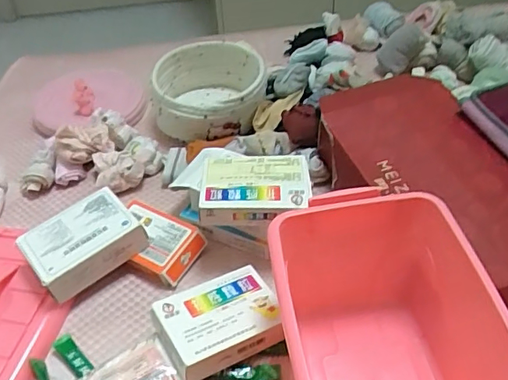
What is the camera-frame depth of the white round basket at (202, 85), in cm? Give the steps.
Opposite edges: (150, 91), (265, 91)
True span across the view: about 20.1 cm
Span in the image = 265 - 150 = 115 px
Focal length: about 520 px
Depth = focal length * true span / span in the image = 520 * 20.1 / 115 = 90.9 cm
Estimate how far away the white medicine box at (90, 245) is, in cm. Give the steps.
Opposite edges: (35, 274), (131, 212)
True span across the view: about 15.2 cm
Span in the image = sqrt((131 - 35)^2 + (274 - 212)^2) = 114 px
Depth = focal length * true span / span in the image = 520 * 15.2 / 114 = 69.3 cm
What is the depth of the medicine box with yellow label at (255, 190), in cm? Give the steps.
Opposite edges: (199, 194), (312, 190)
True span across the view: about 14.6 cm
Span in the image = sqrt((312 - 199)^2 + (194 - 190)^2) = 113 px
Depth = focal length * true span / span in the image = 520 * 14.6 / 113 = 67.2 cm
